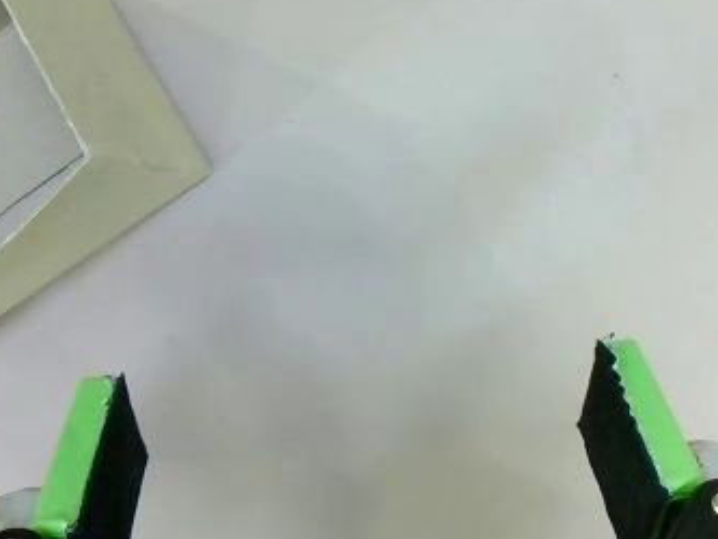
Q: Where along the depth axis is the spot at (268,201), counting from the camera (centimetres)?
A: 24.2 cm
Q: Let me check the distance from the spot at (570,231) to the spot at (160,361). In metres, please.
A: 0.136 m
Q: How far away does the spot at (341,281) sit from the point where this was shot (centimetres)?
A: 24.1 cm
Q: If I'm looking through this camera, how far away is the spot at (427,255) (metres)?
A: 0.239 m
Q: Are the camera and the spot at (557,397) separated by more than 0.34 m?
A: no
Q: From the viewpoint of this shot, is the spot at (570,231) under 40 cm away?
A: yes
